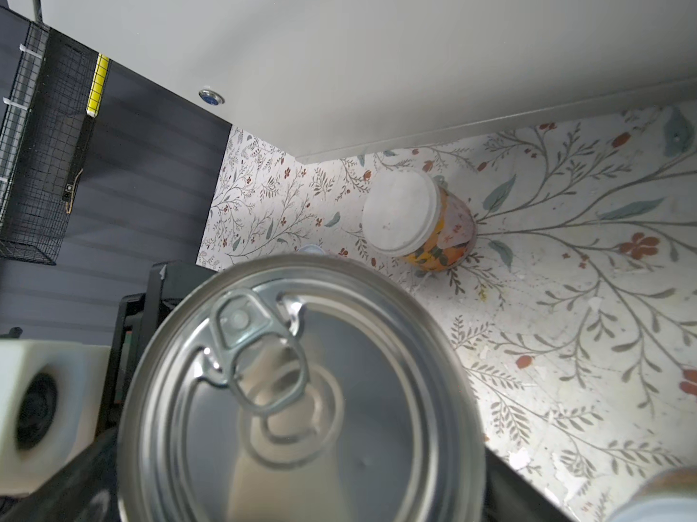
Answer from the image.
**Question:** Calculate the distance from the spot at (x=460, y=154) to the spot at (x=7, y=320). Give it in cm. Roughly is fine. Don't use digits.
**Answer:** Eighty centimetres

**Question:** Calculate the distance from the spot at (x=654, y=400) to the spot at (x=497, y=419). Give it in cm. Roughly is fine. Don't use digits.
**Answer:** Eight centimetres

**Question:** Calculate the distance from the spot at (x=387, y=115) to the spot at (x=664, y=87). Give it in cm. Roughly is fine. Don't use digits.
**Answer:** Seventeen centimetres

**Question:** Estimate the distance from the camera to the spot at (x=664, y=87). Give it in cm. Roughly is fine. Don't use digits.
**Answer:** Twenty-three centimetres

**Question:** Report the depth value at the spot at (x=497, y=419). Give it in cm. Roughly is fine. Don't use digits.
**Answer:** Twenty-six centimetres

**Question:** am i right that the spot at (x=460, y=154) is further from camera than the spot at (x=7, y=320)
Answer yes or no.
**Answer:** No

